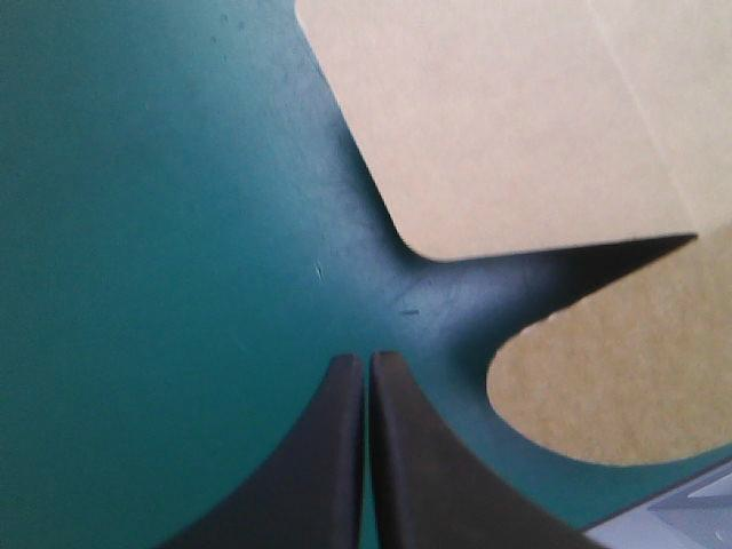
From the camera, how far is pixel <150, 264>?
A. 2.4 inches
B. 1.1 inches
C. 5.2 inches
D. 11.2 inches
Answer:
D
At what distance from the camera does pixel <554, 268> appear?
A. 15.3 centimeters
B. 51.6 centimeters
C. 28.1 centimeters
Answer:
C
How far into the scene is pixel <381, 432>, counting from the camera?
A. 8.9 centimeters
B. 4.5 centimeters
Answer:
A
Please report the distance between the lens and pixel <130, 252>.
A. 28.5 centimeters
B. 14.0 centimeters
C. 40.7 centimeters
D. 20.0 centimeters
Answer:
A
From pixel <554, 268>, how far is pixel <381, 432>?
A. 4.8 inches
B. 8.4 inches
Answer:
B
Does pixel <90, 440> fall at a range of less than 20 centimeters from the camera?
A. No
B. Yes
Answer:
A
